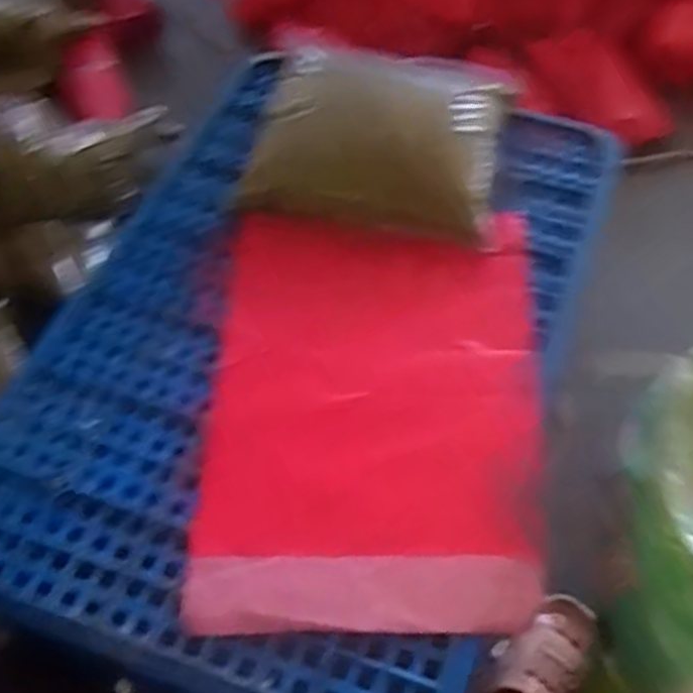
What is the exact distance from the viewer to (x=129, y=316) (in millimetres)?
672

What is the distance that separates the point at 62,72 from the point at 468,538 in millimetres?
918

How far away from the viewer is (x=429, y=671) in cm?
51.0

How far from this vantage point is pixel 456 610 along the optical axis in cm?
52.4

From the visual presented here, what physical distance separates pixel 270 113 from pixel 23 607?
17.91 inches

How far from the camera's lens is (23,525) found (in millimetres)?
582

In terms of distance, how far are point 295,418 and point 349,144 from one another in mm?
254

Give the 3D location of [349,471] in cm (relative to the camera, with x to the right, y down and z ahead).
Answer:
(0.3, 9.3, 59.2)

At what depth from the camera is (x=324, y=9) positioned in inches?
46.47

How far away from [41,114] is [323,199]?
49.9 centimetres

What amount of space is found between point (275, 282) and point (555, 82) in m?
0.65

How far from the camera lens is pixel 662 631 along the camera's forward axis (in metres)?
0.52

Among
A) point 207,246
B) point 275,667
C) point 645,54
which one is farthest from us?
point 645,54

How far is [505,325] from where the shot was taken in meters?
0.63

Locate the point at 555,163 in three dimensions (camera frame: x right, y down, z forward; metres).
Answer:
(0.201, -0.176, 0.735)

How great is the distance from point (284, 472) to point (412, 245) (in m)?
0.22

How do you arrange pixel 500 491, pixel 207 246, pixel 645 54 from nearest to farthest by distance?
pixel 500 491
pixel 207 246
pixel 645 54

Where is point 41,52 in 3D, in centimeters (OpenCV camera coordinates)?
(-43.6, -42.5, 117.6)

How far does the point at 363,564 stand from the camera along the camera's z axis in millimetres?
546

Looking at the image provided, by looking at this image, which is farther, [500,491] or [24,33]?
[24,33]

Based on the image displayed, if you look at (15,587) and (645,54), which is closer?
(15,587)

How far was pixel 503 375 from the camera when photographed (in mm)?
607
